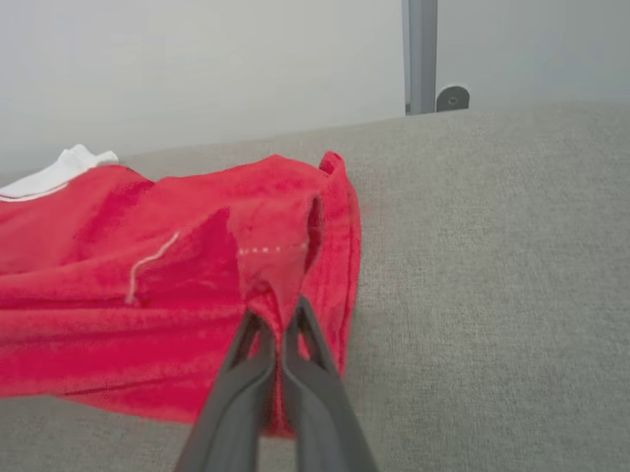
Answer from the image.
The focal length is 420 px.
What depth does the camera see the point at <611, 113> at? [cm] 37 cm from the camera.
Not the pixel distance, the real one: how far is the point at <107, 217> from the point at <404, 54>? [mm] About 424 mm, straight-line.
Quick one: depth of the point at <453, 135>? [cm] The depth is 37 cm.
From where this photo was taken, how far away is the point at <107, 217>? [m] Estimated at 0.33 m.
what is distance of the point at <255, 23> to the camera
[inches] The depth is 20 in.
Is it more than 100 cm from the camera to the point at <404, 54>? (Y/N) N
